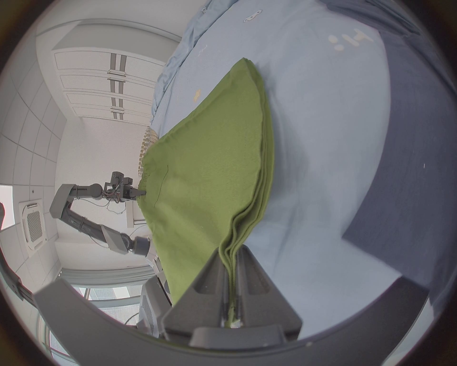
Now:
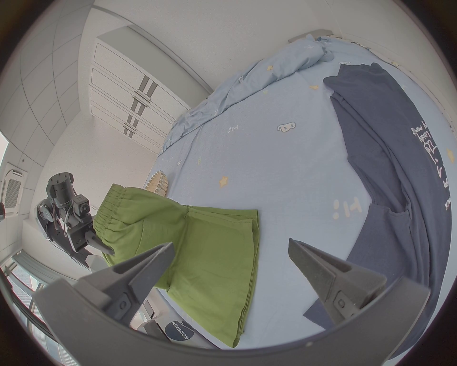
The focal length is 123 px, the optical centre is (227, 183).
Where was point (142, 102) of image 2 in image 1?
[118, 79]
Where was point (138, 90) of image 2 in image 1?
[110, 70]
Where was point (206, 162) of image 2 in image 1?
[183, 93]
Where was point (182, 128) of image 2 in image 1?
[162, 83]
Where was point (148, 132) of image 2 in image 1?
[136, 106]
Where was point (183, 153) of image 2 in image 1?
[166, 103]
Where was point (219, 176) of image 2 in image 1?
[193, 93]
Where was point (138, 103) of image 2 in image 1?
[115, 82]
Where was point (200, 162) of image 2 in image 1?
[178, 98]
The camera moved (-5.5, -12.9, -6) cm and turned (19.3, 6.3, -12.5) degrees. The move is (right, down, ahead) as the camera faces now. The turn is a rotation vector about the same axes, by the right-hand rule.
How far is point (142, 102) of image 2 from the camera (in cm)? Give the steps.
Match in image 1: (118, 79)
Lens distortion: too large to triangulate
Depth ≈ 119.8 cm
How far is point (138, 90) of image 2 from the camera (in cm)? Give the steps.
Match in image 1: (110, 70)
Lens distortion: too large to triangulate
Depth ≈ 104.6 cm
